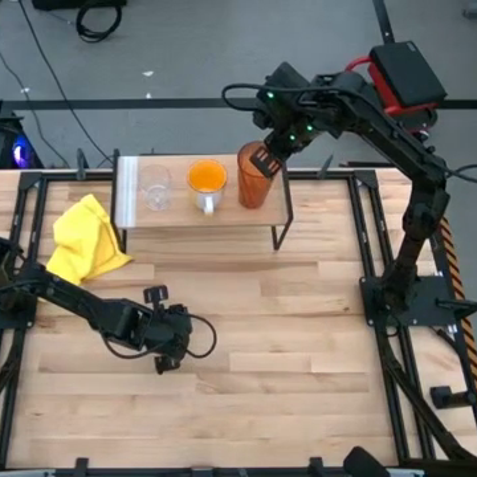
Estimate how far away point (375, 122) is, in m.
0.633
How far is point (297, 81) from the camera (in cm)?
66.8
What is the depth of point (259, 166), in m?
0.780
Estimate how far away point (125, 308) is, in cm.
76.6
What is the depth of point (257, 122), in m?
0.768
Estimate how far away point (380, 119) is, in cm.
63.8
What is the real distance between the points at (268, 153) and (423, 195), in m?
0.268
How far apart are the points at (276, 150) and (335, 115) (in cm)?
16.9
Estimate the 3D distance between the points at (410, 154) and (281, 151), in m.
0.236
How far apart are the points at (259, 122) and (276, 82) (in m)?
0.099
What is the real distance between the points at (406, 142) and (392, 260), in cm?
36.1
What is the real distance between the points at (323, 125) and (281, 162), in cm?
11.9
